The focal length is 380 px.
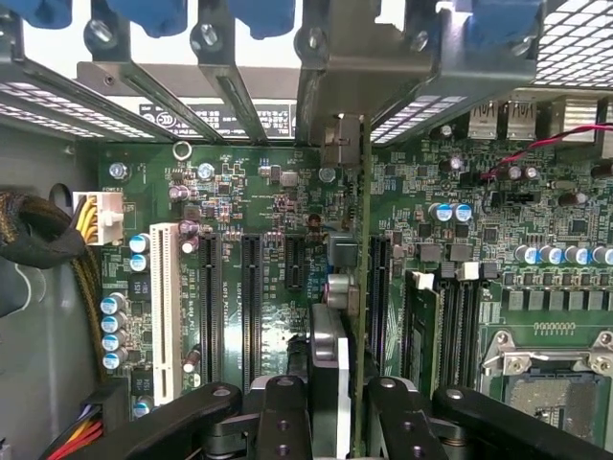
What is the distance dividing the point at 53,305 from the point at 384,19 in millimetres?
166

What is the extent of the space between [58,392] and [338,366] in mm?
130

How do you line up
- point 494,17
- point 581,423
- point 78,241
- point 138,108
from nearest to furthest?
point 494,17
point 138,108
point 78,241
point 581,423

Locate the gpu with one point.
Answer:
(356, 287)

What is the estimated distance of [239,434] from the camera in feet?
0.31

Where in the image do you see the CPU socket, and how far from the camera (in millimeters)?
[551, 382], 195 millimeters

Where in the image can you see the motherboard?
(269,192)

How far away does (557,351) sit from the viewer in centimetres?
19.2

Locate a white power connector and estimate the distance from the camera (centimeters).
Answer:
(100, 215), 15.9 centimeters

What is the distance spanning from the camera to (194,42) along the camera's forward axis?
0.07m

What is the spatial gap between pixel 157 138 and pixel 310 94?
99mm

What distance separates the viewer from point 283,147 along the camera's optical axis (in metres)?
0.18

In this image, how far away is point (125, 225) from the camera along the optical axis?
7.13 inches

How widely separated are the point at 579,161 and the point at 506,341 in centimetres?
9.8

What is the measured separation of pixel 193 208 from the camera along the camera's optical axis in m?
0.18

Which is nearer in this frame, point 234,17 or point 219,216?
point 234,17

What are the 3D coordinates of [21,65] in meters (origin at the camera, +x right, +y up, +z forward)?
(-0.057, 0.034, 0.075)

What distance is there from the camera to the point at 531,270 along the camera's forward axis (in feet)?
0.63

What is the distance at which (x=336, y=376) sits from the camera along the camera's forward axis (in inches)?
4.49

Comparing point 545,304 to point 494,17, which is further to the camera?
point 545,304

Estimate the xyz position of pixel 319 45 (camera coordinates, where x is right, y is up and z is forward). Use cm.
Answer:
(0.3, 3.7, 7.4)
